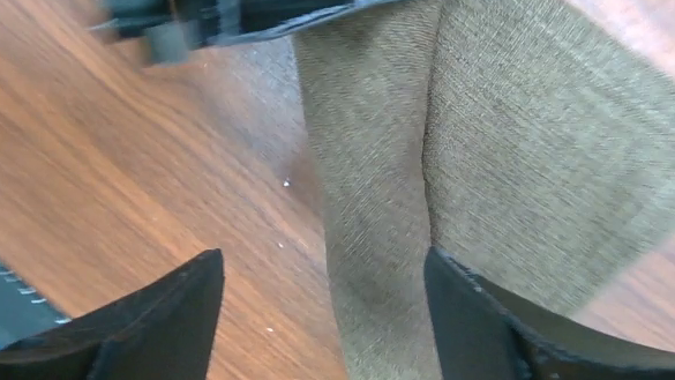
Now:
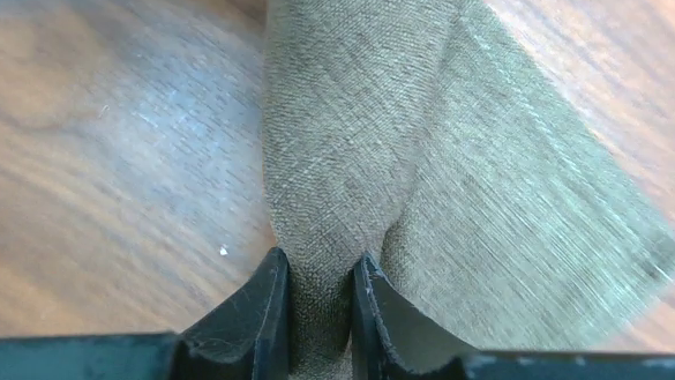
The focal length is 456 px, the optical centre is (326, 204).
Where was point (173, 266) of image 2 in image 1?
[248, 190]
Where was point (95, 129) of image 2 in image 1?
[196, 79]
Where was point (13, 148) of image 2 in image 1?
[138, 90]
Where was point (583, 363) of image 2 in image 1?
on the gripper
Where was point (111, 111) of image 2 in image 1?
[208, 66]
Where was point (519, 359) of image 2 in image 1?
on the gripper
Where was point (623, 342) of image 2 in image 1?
on the gripper
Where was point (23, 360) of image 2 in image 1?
on the gripper
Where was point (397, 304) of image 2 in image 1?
on the gripper
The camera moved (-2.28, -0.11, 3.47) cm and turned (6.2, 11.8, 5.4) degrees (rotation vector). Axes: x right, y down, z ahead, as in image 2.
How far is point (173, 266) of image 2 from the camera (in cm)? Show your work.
Match in image 1: (248, 190)
Lens distortion: small
With the camera's turn undone = (248, 190) rotated by (-6.2, -11.8, -5.4) degrees = (147, 253)
Disparity in x = 147 − 173 = -26 px
Pixels from centre = 147 − 326 = -179 px
Depth = (focal length × move right − pixels from centre × move ahead) ÷ disparity = (456 × (-2.28) − (-179) × 3.47) ÷ (-26) = (-1039.68 − (-621.13)) ÷ (-26) = -418.55 ÷ (-26) = 16.1 cm
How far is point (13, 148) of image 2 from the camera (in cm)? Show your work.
Match in image 1: (138, 90)
Lens distortion: small
With the camera's turn undone = (138, 90) rotated by (-6.2, -11.8, -5.4) degrees = (12, 156)
Disparity in y = 156 − 148 = 8 px, too small to triangulate
Estimated depth ≈ 15.7 cm
